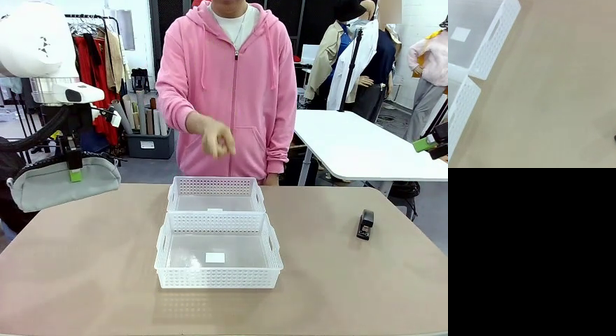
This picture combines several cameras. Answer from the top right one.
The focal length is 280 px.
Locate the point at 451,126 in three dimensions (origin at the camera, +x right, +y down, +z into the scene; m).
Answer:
(-0.155, 0.081, 0.511)

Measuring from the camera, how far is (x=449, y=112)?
1.620ft

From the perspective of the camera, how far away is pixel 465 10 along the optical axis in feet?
2.255

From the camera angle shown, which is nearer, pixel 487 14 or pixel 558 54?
pixel 558 54

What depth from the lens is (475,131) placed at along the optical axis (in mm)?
545

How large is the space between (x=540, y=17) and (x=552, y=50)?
3.60 inches

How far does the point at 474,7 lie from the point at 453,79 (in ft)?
0.660

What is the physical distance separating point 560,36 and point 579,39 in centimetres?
4.2

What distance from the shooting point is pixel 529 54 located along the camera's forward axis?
567 millimetres

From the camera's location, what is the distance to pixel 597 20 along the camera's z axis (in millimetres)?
540

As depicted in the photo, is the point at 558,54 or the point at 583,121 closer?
the point at 583,121

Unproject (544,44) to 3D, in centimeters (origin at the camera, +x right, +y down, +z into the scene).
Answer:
(2.7, -8.1, 56.3)

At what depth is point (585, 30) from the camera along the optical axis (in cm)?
54.2

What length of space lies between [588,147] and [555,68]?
0.541 feet

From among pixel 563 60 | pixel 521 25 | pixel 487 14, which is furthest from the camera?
pixel 487 14

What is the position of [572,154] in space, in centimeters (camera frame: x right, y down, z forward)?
(7.0, 12.0, 45.8)

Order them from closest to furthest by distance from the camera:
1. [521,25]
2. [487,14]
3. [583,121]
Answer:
[583,121]
[521,25]
[487,14]

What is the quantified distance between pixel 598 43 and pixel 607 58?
0.038m

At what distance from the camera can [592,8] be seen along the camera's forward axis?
1.824 feet

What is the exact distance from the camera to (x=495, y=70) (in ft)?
1.914

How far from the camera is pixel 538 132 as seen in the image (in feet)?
1.625

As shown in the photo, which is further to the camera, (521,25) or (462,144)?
(521,25)

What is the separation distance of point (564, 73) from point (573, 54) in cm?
4.3
